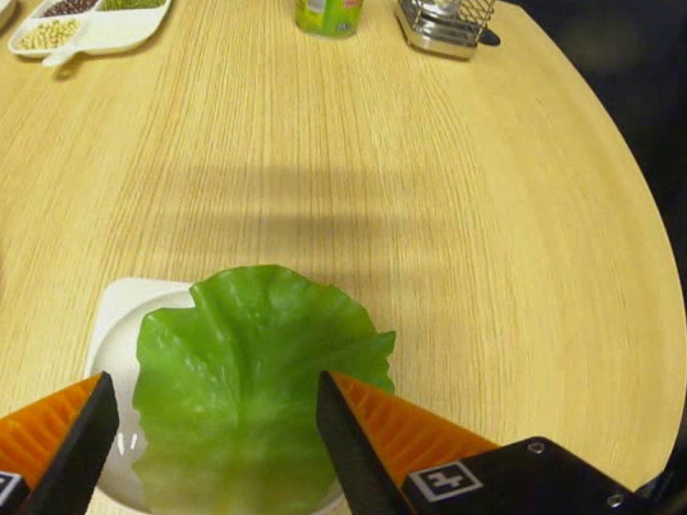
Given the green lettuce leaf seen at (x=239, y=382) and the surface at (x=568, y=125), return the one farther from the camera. The surface at (x=568, y=125).
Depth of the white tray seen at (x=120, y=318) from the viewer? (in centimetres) ~18.6 centimetres.
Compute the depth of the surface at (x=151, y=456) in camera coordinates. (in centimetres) ~13.0 centimetres.
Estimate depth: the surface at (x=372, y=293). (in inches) ~9.6 inches.
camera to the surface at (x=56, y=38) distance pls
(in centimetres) ~27.2 centimetres.
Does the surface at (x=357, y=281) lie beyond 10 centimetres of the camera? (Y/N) Y.
